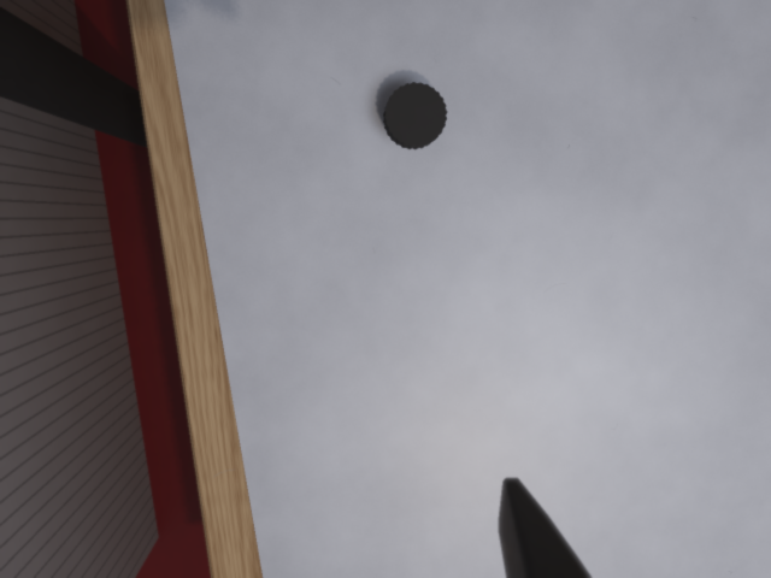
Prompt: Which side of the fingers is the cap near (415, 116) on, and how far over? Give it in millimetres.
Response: Right 42 millimeters.

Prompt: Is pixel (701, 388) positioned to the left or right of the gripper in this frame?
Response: Right.

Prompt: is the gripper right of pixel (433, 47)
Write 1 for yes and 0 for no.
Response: 0

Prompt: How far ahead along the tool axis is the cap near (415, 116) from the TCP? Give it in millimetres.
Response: About 273 millimeters.

